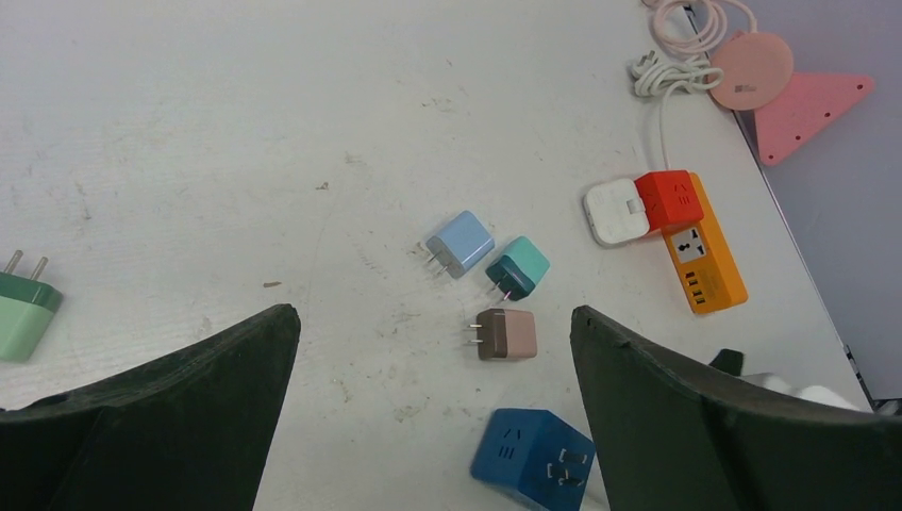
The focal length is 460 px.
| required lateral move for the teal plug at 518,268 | right |
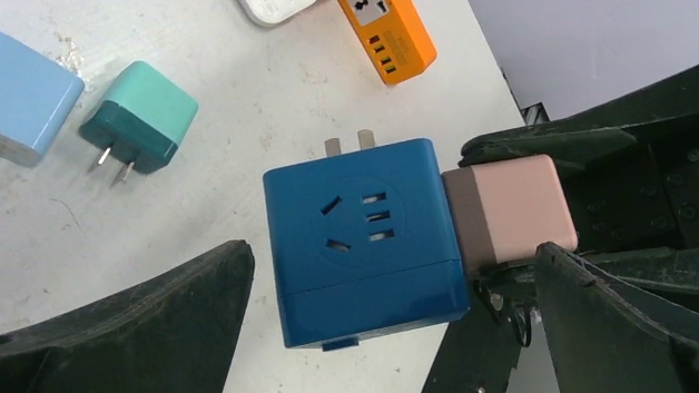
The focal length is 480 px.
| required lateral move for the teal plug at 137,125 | left |
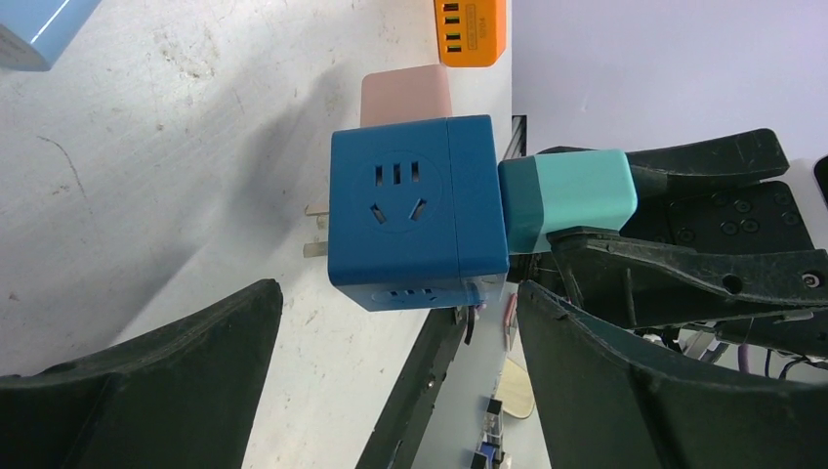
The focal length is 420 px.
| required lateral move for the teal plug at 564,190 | right |
